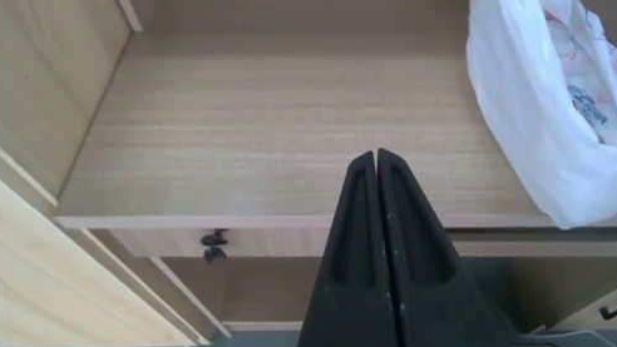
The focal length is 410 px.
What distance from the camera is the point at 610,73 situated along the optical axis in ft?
1.572

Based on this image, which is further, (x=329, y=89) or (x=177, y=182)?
(x=329, y=89)

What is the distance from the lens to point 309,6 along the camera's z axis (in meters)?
0.672

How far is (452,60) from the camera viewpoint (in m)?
0.589

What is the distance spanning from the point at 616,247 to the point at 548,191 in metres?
0.234

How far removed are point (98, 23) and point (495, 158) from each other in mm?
538

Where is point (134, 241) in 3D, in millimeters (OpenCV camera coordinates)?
(-225, 89, 548)

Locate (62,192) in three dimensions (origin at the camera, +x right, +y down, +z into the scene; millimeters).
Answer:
(-280, 22, 487)

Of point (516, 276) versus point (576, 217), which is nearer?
point (576, 217)

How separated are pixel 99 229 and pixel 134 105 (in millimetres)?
167

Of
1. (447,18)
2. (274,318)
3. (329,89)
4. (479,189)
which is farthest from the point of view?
(274,318)

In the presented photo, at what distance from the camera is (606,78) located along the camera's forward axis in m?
0.482

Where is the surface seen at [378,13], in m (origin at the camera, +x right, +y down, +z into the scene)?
(0.111, -0.255, 0.658)

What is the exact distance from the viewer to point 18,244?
53.3 cm

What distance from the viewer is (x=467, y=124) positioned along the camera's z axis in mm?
517

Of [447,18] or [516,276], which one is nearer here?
[447,18]

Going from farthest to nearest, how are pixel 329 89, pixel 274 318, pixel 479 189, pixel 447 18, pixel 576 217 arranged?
pixel 274 318 > pixel 447 18 > pixel 329 89 > pixel 479 189 > pixel 576 217

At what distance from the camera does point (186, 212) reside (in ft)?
1.500

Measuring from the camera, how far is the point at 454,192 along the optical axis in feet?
1.500

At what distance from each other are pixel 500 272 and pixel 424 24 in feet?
2.482

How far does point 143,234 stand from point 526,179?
456 millimetres

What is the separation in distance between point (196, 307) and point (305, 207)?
546 millimetres

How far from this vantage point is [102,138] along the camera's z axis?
20.71 inches
